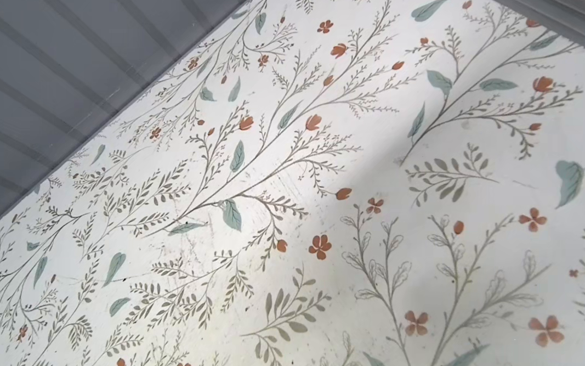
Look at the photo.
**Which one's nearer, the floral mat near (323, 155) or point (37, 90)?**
floral mat near (323, 155)

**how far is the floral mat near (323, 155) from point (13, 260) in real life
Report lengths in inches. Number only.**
15.2

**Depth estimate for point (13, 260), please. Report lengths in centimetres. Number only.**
44.1

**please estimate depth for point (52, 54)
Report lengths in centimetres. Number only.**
45.7

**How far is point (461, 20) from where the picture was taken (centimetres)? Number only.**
28.0

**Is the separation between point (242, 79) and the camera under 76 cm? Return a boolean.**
True

